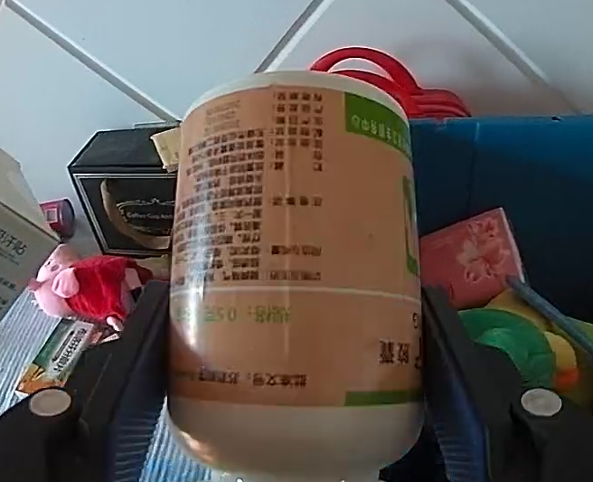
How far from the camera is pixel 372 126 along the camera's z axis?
0.343 ft

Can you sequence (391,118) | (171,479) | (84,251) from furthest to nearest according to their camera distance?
(84,251) > (171,479) > (391,118)

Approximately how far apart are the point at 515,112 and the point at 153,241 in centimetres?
58.2

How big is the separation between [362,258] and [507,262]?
1.472 ft

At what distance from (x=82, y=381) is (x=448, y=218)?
1.725ft

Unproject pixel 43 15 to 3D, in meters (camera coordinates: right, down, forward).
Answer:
(-0.404, -0.345, 0.766)

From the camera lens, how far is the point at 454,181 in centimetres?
54.7

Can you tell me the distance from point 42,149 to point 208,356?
976mm

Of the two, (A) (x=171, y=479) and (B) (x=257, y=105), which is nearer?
(B) (x=257, y=105)

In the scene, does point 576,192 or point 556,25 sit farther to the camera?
point 556,25

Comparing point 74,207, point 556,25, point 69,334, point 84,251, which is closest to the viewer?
point 556,25

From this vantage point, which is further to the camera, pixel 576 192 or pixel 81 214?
pixel 81 214

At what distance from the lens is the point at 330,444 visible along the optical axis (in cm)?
8.9

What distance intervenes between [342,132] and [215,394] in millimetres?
52

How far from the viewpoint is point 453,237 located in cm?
54.8

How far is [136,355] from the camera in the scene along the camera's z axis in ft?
0.306

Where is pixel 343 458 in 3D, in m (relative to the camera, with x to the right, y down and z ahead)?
(0.008, 0.038, 0.091)

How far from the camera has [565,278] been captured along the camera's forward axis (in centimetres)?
58.8

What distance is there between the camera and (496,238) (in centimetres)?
51.9

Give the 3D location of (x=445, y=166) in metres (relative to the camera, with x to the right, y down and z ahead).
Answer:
(0.149, -0.072, 0.541)

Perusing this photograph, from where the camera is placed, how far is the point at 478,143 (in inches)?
20.41

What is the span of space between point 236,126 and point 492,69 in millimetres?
723

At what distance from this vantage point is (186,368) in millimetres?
96
